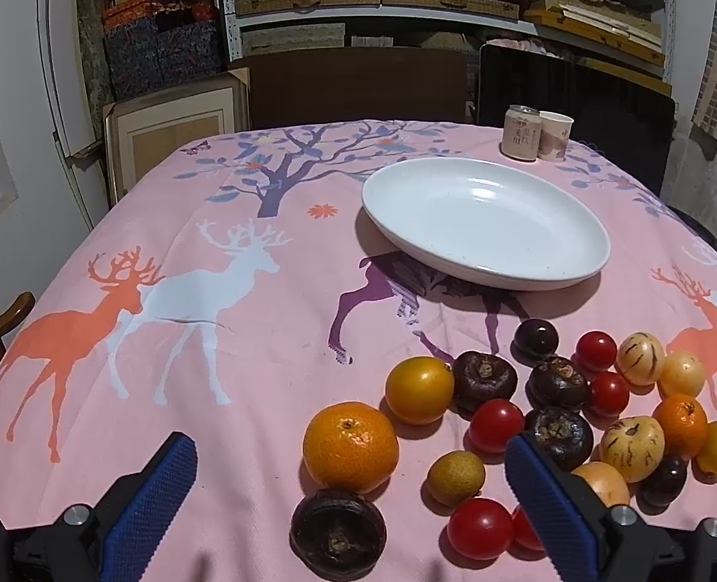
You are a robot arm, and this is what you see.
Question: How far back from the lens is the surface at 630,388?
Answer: Close to 218 millimeters.

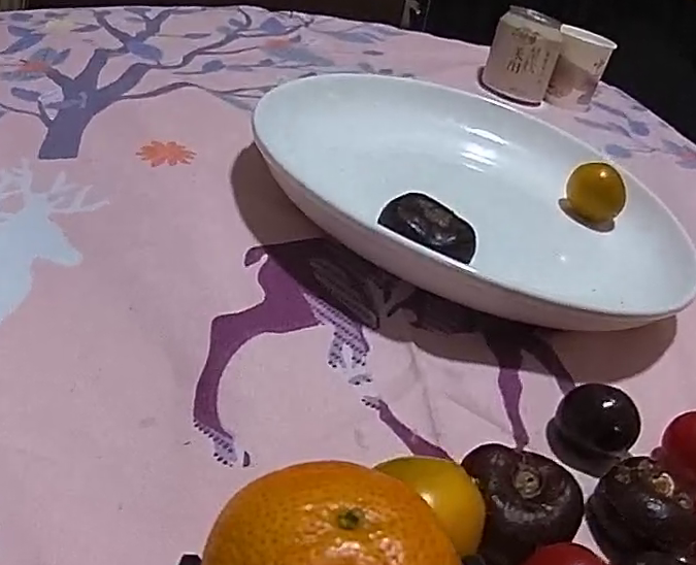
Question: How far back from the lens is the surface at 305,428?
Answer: Close to 204 millimeters.

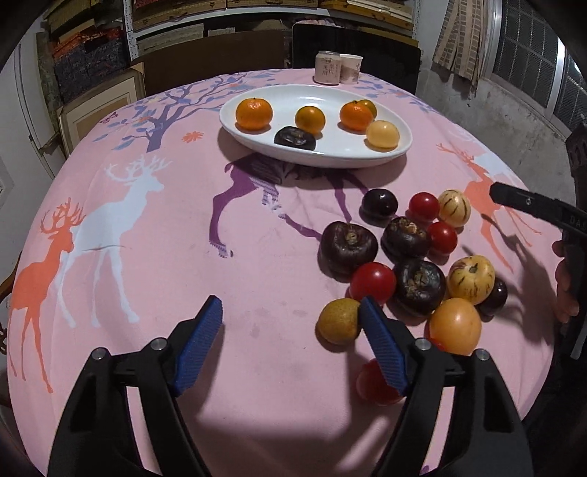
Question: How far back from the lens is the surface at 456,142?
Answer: Close to 323 millimeters.

